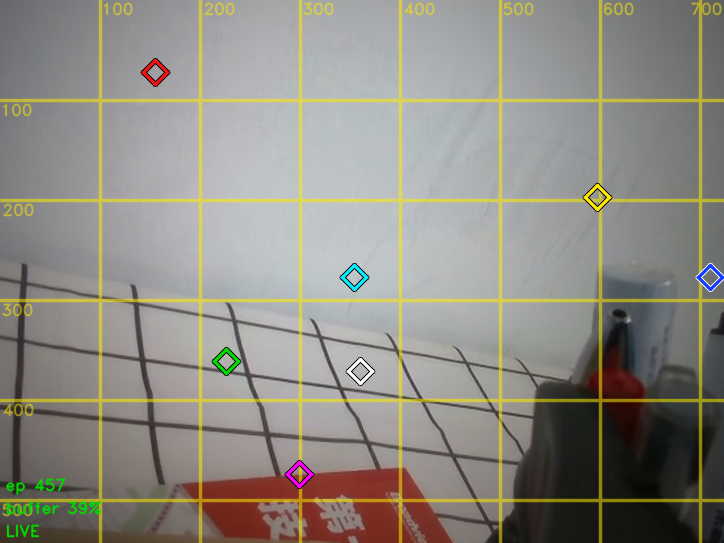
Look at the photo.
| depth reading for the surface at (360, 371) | 39.1 cm. |
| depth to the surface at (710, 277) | 49.6 cm. |
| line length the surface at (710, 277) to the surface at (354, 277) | 23.5 cm. |
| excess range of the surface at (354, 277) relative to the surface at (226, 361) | 6.3 cm. |
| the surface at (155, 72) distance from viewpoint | 33.4 cm. |
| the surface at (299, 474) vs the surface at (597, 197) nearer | The surface at (299, 474). |
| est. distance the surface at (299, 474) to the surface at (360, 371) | 9.2 cm. |
